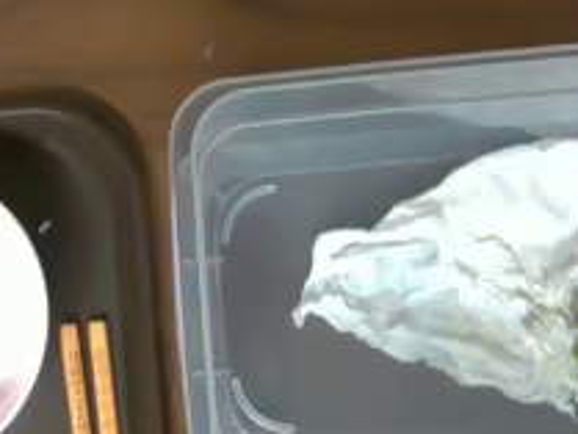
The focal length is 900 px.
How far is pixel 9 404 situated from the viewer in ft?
1.08

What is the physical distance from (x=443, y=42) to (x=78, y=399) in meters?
0.21

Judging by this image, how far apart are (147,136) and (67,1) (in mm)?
72

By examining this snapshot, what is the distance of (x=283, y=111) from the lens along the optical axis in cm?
30.5

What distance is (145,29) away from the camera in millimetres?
392

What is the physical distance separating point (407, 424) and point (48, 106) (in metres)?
0.20

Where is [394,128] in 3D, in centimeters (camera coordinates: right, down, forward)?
(3.9, -3.4, 37.7)

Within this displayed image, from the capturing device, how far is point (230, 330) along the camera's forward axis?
36.8 centimetres

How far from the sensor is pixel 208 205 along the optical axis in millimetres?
374

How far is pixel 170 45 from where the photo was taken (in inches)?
15.42

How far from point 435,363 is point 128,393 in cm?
11.9

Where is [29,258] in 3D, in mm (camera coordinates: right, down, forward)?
(-97, 15, 325)

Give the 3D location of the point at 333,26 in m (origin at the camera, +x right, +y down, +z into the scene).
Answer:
(0.016, -0.080, 0.400)

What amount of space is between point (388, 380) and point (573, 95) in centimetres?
12.9

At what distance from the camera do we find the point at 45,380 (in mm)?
358

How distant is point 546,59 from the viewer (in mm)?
370

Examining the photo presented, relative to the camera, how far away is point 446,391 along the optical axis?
1.211 feet
